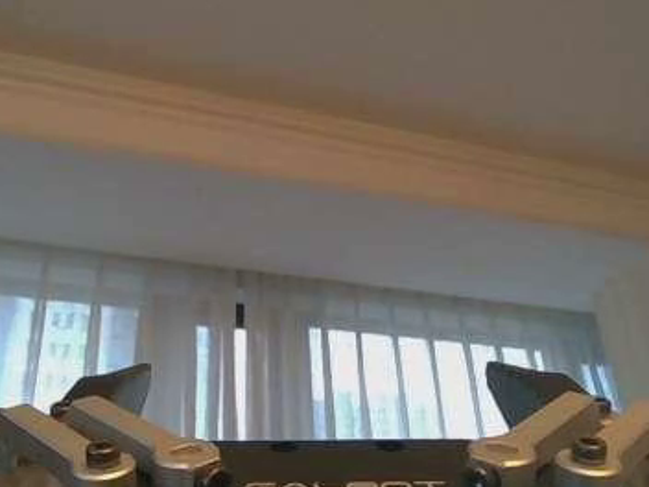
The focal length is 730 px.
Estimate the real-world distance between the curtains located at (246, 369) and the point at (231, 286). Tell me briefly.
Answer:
roughly 1.1 ft
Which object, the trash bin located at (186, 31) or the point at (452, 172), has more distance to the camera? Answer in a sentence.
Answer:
I can't find the trash bin in this picture.
